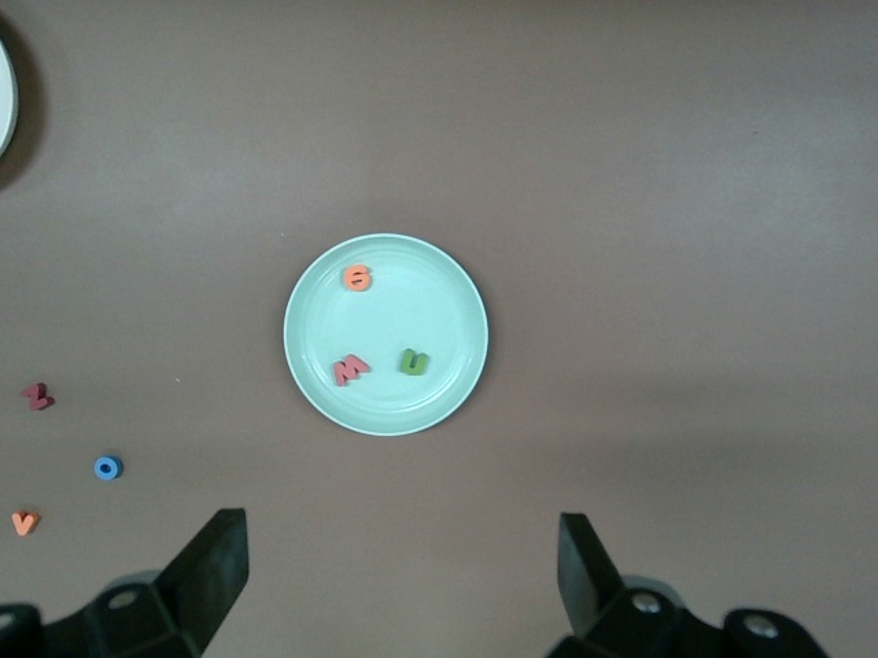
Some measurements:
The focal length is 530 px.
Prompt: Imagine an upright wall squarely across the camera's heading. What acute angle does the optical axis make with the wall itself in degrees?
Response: 7

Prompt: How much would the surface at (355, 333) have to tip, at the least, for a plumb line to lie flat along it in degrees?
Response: 88

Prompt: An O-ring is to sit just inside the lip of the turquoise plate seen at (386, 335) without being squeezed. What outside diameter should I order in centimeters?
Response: 18.7

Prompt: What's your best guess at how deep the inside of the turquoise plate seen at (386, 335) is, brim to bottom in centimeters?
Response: 1.9

